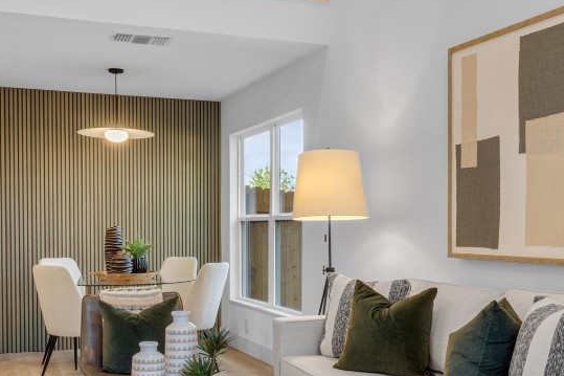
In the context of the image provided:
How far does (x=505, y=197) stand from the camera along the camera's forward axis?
11.3ft

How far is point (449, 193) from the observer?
3.82 meters

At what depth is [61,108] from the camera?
6.93m

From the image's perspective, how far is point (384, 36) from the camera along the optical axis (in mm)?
4490

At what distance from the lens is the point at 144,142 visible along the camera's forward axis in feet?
23.7

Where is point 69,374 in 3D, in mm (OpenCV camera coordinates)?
(-1710, 1502, 5778)

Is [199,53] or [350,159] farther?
[199,53]

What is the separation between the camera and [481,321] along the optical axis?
8.75 ft

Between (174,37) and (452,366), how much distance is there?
3084 millimetres

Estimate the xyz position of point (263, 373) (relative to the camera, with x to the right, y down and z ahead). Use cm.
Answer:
(-15, 148, 571)

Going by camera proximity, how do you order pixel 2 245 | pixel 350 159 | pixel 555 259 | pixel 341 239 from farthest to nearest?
pixel 2 245, pixel 341 239, pixel 350 159, pixel 555 259

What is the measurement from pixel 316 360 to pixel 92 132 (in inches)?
112

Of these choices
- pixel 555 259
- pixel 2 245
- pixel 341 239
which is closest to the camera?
pixel 555 259

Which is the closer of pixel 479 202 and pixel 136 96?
pixel 479 202

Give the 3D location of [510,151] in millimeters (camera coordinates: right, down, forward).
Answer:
(1064, -167, 3411)

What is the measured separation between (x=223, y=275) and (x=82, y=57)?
194 centimetres

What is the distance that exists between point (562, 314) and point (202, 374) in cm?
126

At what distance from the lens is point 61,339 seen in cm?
676

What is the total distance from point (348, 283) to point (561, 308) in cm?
149

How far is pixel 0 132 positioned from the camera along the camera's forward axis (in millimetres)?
6688

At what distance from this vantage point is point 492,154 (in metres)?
3.53

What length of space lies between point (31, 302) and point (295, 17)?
3.65 m

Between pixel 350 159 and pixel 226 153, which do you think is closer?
pixel 350 159
